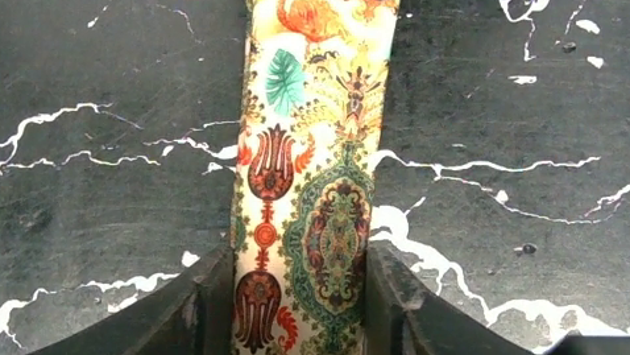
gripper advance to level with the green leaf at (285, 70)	1.2 inches
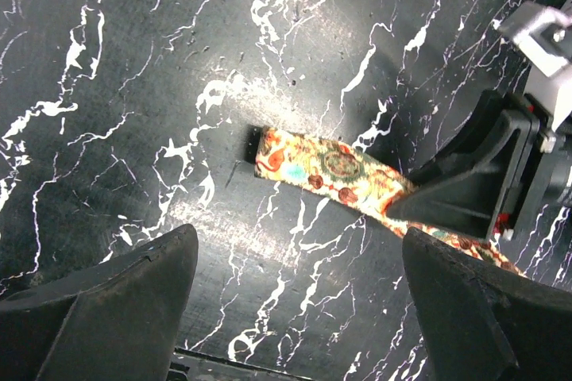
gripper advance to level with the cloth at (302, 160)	4.1 inches
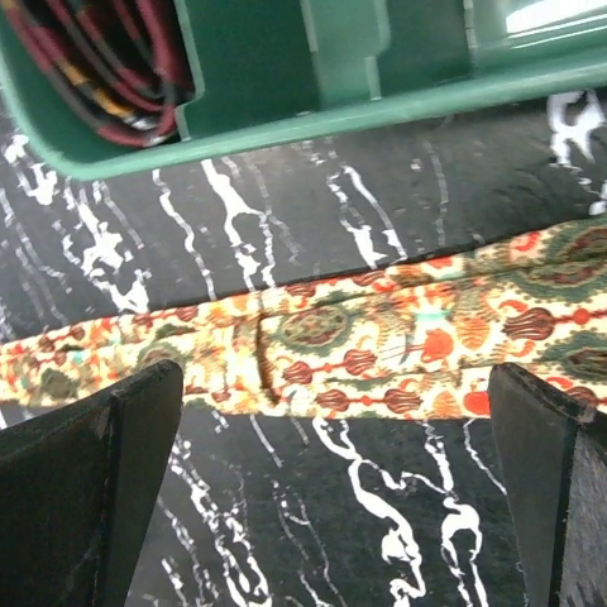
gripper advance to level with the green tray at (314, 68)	4.6 inches
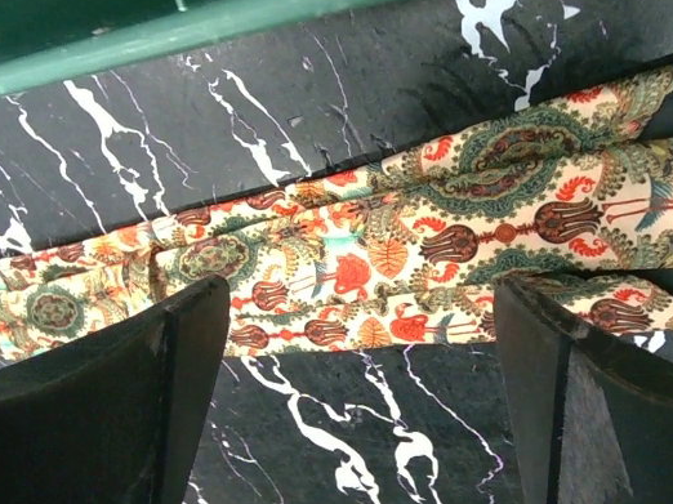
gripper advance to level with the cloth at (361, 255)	1.2 inches
